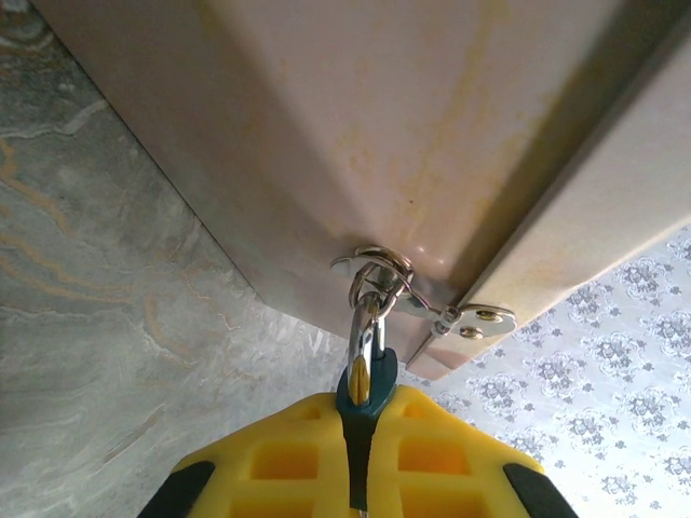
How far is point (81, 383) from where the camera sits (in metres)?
0.097

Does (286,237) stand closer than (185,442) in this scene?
Yes

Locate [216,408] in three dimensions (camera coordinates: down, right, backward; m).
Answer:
(0.066, -0.060, -0.187)

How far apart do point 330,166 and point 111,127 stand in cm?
4.6

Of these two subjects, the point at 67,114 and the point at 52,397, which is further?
the point at 52,397

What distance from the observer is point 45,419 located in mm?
90

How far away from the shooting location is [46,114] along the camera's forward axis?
66 millimetres

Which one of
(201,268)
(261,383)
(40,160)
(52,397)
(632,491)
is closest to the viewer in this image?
(40,160)

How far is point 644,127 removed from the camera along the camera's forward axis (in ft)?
0.128

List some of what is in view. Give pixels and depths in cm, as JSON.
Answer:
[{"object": "padlock", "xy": [364, 391], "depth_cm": 8.1}]

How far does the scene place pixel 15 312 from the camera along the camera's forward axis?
7.4 cm

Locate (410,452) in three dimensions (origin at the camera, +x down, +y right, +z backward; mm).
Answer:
(33, 10, -71)

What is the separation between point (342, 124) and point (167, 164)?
0.051 m

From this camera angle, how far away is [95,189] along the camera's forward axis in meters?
0.080

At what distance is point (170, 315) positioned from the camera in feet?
0.401

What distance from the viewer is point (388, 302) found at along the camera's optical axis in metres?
0.081

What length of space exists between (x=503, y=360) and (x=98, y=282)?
62.4 centimetres

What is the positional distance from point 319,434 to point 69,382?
0.061 metres
